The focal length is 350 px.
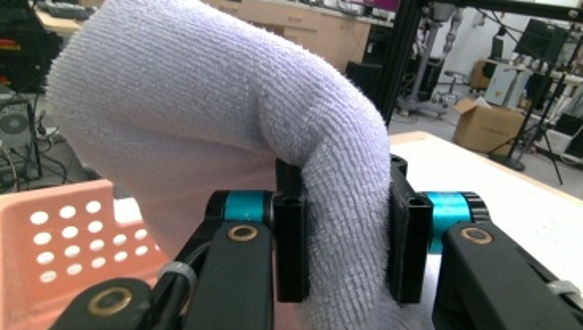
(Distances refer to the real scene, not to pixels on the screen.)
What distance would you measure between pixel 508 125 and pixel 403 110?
3.735 feet

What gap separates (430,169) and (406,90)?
140.83 inches

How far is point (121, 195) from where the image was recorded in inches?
10.01

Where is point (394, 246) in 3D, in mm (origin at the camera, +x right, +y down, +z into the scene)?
(24, 19, 81)

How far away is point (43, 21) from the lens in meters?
1.214

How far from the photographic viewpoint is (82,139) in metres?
0.102

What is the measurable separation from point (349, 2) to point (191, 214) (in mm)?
4151

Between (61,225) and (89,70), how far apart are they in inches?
7.35

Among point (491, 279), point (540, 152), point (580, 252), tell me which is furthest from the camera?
point (540, 152)

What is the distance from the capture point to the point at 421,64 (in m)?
3.708

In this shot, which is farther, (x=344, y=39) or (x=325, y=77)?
(x=344, y=39)

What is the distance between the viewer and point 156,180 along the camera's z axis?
0.371 ft

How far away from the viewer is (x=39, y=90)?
2.207 metres

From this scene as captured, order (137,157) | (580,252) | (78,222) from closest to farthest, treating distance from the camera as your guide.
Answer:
(137,157) < (78,222) < (580,252)

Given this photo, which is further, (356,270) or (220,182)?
(220,182)

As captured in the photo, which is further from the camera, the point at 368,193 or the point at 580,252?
the point at 580,252

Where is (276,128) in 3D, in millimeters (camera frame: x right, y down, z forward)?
(-4, -9, 88)

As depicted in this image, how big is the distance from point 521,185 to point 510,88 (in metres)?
3.650

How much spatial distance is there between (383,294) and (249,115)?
5.5 cm

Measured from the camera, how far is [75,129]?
3.95 inches

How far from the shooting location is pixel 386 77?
1.554m

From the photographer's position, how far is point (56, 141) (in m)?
1.754

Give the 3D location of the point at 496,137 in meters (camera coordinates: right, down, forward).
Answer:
(1.682, -0.222, 2.763)
